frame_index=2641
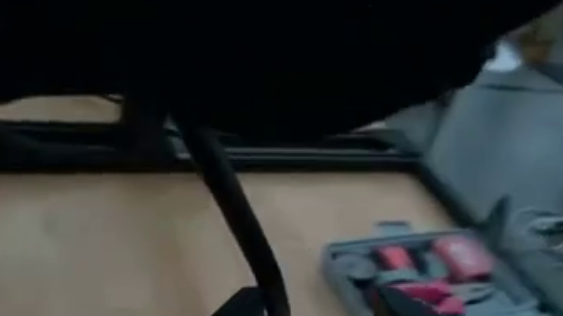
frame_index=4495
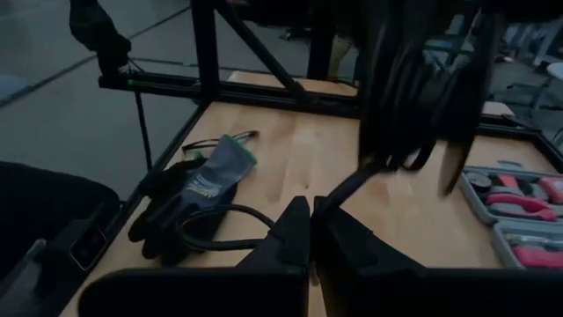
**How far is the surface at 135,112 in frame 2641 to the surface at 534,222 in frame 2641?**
2129 mm

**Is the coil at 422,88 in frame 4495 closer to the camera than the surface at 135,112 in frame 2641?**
yes

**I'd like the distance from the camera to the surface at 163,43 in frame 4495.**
3053 mm

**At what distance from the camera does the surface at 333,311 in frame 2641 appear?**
494 mm

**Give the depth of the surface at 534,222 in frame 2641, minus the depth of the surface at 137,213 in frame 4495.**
1902 mm

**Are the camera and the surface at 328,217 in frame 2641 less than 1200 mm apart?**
yes

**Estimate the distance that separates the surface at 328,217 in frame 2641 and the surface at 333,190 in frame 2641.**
58 mm

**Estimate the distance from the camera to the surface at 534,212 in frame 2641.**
2394 mm

